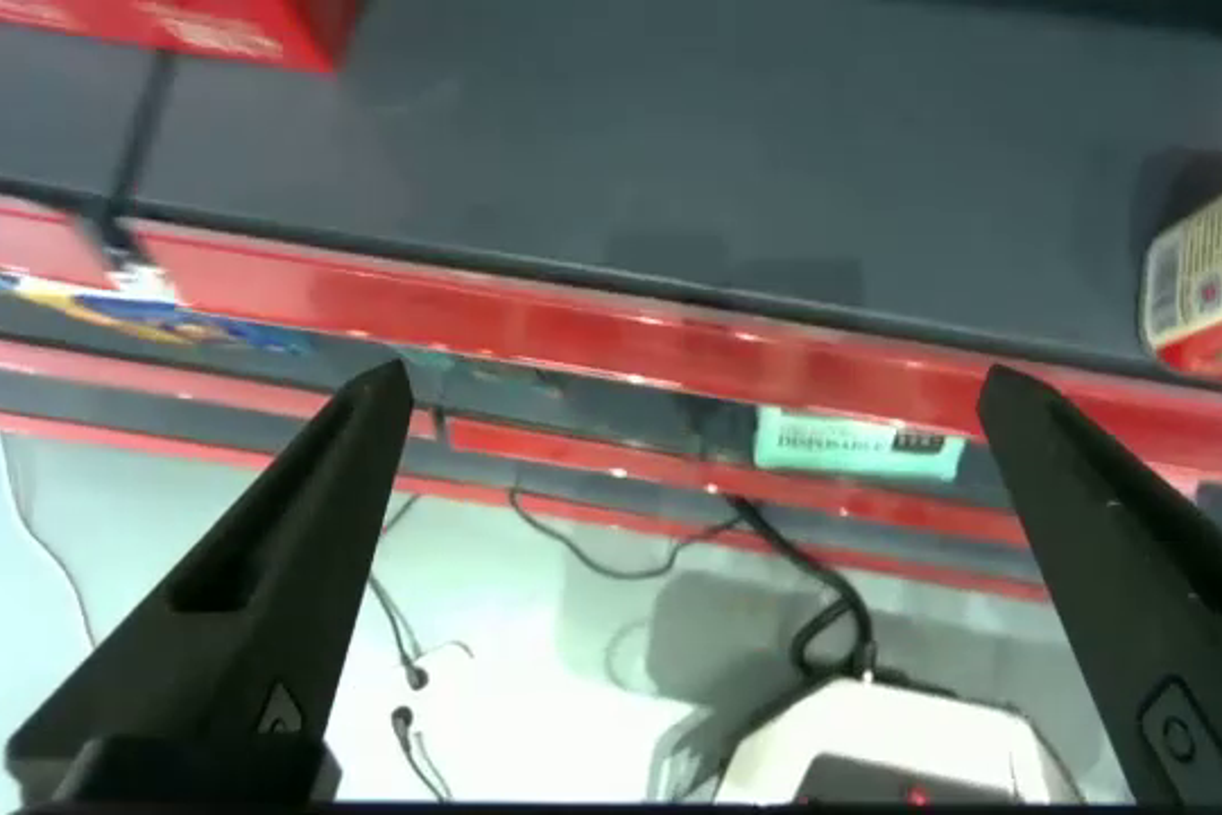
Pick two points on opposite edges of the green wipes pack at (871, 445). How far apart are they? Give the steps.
Physical size ≈ 17.9 cm
Opposite edges: (754, 436), (962, 452)
Size in pixels = √((962 - 754)² + (452 - 436)²) = 209 px
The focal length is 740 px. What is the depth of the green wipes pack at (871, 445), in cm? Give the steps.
Distance from the camera = focal length · physical size / size in pixels = 740 · 17.9 / 209 = 63.4 cm
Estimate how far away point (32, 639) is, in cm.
109.9
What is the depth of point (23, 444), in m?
1.119
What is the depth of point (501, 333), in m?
0.281
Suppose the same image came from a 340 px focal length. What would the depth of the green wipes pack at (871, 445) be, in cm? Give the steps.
Distance from the camera = focal length · physical size / size in pixels = 340 · 17.9 / 209 = 29.1 cm
